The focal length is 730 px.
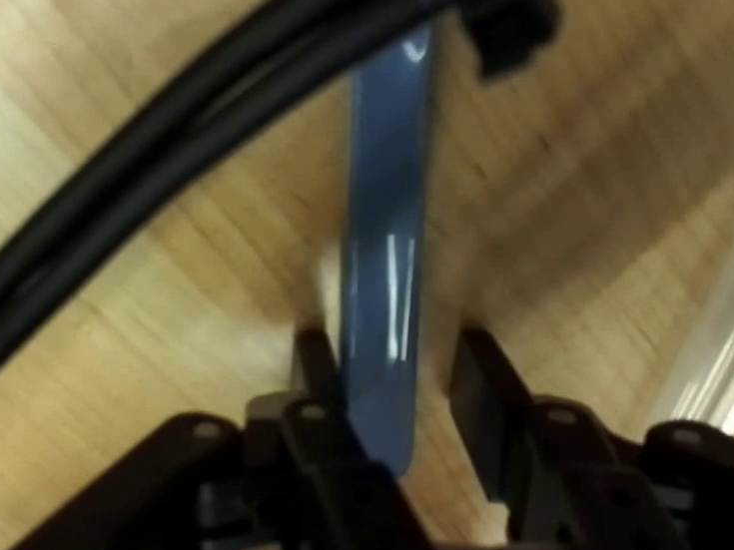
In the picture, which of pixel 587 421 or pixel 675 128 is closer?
pixel 587 421

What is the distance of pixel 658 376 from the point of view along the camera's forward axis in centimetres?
18.5

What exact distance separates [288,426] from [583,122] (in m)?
0.088

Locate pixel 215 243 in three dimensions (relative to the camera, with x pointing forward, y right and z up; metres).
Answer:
(0.159, -0.033, 0.007)

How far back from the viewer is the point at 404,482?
0.191 m

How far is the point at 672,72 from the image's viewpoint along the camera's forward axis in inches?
6.14

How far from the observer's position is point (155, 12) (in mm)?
141

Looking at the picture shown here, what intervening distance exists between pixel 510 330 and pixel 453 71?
61 millimetres

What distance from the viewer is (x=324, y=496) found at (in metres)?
0.096

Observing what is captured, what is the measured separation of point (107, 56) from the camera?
0.143m

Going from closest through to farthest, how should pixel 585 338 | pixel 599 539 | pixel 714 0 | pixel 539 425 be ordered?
pixel 599 539, pixel 539 425, pixel 714 0, pixel 585 338

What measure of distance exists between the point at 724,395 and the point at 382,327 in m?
0.087

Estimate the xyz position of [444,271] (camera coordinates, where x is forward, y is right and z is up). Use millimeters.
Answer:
(168, 17, 1)

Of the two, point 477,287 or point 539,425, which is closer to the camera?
point 539,425

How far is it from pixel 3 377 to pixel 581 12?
0.149m

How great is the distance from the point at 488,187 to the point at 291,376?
61 mm

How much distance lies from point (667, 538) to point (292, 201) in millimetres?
95

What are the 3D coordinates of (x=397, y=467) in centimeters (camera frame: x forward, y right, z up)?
(17.6, 0.7, -4.6)

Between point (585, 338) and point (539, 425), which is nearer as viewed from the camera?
point (539, 425)

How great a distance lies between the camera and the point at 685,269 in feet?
0.570

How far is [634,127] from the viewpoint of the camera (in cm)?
15.9

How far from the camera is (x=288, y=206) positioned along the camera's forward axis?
15.7 cm

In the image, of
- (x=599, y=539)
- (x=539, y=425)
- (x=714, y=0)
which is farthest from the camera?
(x=714, y=0)
